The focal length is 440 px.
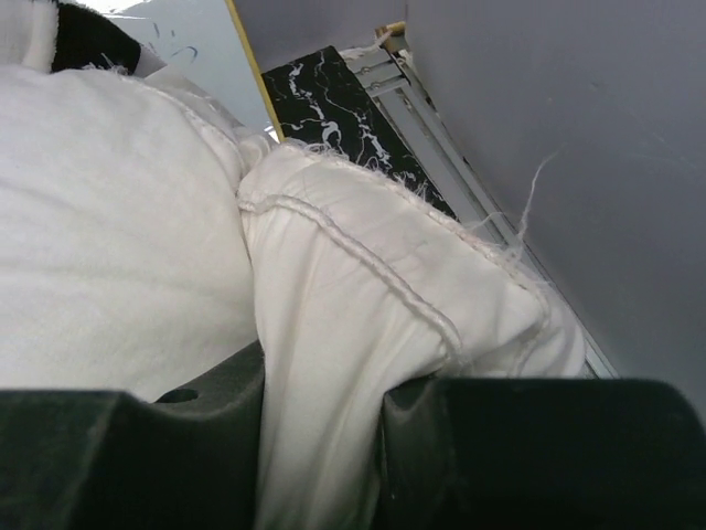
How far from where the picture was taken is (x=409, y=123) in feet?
1.565

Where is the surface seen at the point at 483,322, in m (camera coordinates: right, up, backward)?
(0.030, -0.012, -0.101)

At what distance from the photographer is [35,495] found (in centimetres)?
3.2

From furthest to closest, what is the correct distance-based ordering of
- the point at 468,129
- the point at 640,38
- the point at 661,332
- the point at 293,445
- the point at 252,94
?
the point at 468,129, the point at 252,94, the point at 661,332, the point at 640,38, the point at 293,445

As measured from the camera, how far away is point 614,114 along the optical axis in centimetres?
28.5

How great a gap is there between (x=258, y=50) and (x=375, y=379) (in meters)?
0.494

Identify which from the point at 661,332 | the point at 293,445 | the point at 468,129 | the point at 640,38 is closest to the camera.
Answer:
the point at 293,445

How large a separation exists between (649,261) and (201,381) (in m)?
0.325

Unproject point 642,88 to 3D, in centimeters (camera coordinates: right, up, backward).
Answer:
(17.5, 10.9, -26.0)

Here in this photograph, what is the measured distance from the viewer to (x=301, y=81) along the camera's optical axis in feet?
1.635

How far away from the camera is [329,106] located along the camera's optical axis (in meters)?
0.478

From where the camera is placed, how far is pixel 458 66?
444 mm

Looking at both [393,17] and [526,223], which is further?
[393,17]

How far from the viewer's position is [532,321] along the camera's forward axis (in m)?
0.104

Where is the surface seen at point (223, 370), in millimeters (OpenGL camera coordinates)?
(-28, -22, -94)

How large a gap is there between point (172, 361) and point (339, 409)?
0.071 m

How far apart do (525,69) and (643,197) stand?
14.2 centimetres

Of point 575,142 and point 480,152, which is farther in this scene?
point 480,152

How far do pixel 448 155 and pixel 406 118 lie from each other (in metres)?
0.066

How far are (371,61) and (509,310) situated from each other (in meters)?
0.493

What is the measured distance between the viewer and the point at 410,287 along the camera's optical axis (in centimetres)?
10.2

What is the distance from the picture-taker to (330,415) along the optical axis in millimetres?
90
